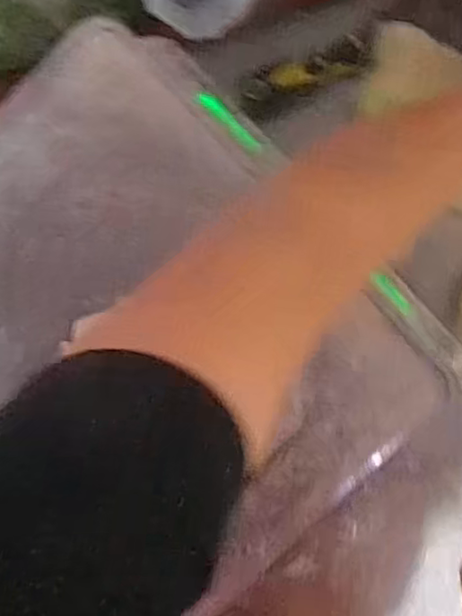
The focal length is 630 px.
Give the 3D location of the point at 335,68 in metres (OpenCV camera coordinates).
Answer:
(0.083, -0.190, 0.480)

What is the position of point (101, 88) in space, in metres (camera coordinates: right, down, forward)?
(-0.082, -0.143, 0.415)

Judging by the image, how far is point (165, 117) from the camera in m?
0.411

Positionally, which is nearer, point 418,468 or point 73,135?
point 73,135

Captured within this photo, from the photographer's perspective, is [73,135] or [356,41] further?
[356,41]

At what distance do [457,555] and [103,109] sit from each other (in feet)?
1.414

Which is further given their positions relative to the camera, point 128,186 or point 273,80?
point 273,80

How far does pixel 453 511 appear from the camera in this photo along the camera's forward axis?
1.641ft

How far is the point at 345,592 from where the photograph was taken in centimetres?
51.2

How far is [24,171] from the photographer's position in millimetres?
433

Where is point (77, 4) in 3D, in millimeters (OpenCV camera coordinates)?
(-109, -221, 462)

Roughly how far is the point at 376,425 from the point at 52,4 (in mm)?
377

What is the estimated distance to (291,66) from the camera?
0.481 meters

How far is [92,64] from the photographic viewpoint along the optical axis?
412mm

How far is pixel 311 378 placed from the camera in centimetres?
40.9

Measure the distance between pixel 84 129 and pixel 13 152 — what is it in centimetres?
4.9

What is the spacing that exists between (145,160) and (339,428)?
217 mm

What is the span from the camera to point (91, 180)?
0.429 m

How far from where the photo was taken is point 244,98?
490mm

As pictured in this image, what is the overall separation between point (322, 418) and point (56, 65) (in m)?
0.285

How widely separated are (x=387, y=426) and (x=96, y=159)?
261 mm
